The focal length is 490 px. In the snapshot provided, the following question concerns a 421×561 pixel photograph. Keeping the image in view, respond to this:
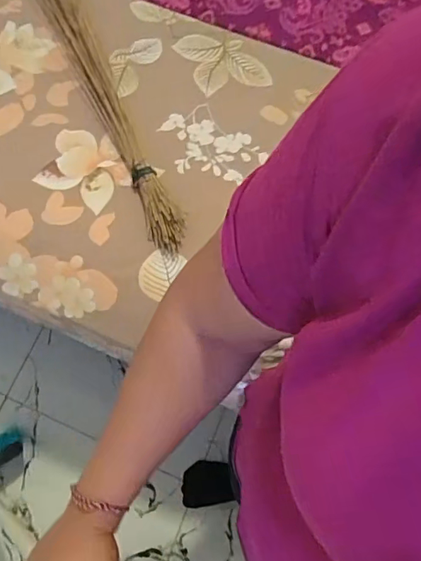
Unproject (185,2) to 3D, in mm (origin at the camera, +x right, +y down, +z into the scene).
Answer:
(-52, -490, 870)

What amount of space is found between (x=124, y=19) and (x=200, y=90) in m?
0.18

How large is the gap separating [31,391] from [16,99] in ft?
2.27

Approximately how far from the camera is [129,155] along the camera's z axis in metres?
0.73

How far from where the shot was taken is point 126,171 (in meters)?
0.72

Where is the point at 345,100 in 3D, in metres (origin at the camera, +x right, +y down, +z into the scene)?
(0.053, -0.075, 0.216)

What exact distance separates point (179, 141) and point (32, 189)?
0.783 feet

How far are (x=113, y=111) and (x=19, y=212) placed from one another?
217mm

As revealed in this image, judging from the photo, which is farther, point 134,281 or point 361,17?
point 361,17

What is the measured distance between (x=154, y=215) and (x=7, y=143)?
0.26m

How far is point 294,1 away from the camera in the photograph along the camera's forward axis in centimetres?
89.8

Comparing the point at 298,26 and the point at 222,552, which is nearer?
the point at 298,26

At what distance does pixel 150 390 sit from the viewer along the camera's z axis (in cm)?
38.8

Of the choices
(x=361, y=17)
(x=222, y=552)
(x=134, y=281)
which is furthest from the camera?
(x=222, y=552)

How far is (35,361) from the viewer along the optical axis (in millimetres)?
1145

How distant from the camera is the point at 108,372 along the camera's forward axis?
119.3cm

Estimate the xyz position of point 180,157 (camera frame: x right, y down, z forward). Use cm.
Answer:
(-5.3, -19.0, 75.6)

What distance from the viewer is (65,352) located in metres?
1.16

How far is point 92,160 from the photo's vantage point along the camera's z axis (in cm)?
72.1

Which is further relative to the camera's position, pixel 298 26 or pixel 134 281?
pixel 298 26

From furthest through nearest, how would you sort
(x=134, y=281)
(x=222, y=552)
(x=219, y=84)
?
(x=222, y=552), (x=219, y=84), (x=134, y=281)

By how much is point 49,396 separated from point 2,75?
0.73m

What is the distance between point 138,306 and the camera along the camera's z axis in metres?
0.65
